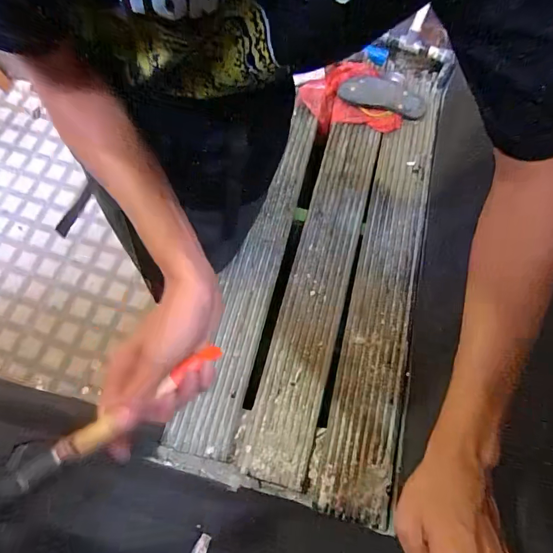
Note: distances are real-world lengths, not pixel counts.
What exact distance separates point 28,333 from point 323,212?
1.178m

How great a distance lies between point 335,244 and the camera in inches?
35.25

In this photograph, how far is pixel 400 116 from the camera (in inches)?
39.54

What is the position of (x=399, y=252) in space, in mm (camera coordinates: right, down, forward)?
(292, -58, 868)

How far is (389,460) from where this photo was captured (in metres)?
0.709

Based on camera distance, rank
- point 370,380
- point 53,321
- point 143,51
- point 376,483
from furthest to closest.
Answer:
point 53,321 > point 370,380 > point 376,483 > point 143,51

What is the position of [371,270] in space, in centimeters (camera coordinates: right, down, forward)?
(22.4, -1.5, 86.1)

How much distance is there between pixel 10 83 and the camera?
1691 millimetres

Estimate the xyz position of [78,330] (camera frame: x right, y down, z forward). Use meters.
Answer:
(-0.729, 0.199, 1.344)

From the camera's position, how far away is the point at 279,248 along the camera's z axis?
0.899 metres

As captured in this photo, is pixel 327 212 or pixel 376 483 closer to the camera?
pixel 376 483

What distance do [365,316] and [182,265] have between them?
0.582m

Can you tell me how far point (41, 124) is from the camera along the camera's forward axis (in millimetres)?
1723

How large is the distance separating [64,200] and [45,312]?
1.598 feet

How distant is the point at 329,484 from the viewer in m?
0.709

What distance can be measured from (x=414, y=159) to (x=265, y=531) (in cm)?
88.3

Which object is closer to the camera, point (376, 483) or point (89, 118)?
point (89, 118)

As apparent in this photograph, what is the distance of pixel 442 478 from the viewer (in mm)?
290

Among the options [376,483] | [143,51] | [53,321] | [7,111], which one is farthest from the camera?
[7,111]

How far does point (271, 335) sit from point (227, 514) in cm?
39.0

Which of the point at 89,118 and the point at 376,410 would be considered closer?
the point at 89,118

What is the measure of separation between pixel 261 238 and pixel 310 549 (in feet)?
2.065

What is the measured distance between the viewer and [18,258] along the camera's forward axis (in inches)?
56.32
